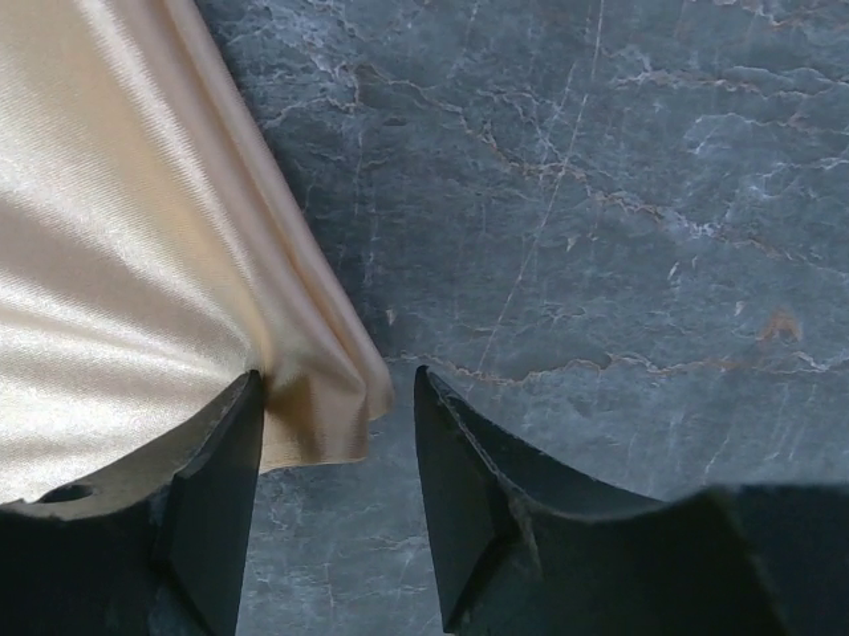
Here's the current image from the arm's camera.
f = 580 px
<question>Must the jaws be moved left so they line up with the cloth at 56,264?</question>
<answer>Yes</answer>
